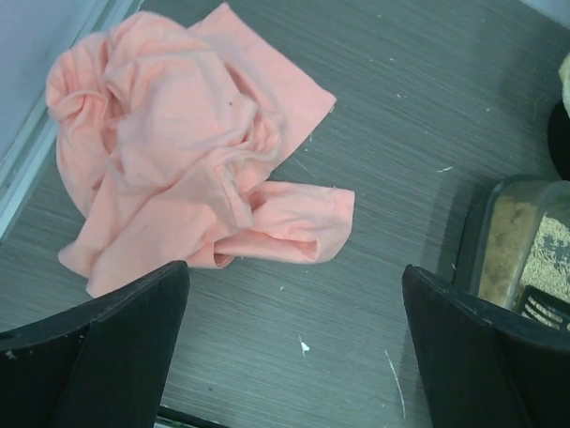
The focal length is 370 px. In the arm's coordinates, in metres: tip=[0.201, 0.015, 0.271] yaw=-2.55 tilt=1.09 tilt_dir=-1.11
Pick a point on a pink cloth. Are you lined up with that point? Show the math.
Pink cloth: pixel (178, 117)
Where the gripper would land if it went straight down: (239, 287)
Offset right in the picture ≈ -0.067 m
Offset up in the picture ≈ 0.141 m
Picture right, in the arm's axes = (cos(yaw), sin(yaw)) = (cos(-2.55), sin(-2.55)) = (-0.830, -0.558)
Picture up, in the arm's axes = (-sin(yaw), cos(yaw)) = (0.558, -0.830)
Move = offset right × picture right + offset up × picture up = -0.067 × (-0.830, -0.558) + 0.141 × (0.558, -0.830) = (0.134, -0.080) m
Goal = tip + move = (0.201, 0.015) + (0.134, -0.080) = (0.335, -0.065) m
Distance to move = √(0.134² + (-0.080)²) = 0.156 m
Lined up (within 0.02 m)? 0.156 ≥ 0.02, so no
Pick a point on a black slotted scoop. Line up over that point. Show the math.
Black slotted scoop: pixel (538, 305)
Where the gripper would land if it went straight down: (239, 287)
Offset right in the picture ≈ 0.364 m
Offset up in the picture ≈ -0.018 m
Picture right, in the arm's axes = (cos(yaw), sin(yaw)) = (cos(-2.55), sin(-2.55)) = (-0.830, -0.558)
Picture up, in the arm's axes = (-sin(yaw), cos(yaw)) = (0.558, -0.830)
Move = offset right × picture right + offset up × picture up = 0.364 × (-0.830, -0.558) + (-0.018) × (0.558, -0.830) = (-0.312, -0.188) m
Goal = tip + move = (0.201, 0.015) + (-0.312, -0.188) = (-0.111, -0.173) m
Distance to move = √((-0.312)² + (-0.188)²) = 0.364 m
Lined up already (within 0.02 m)? 0.364 ≥ 0.02, so no
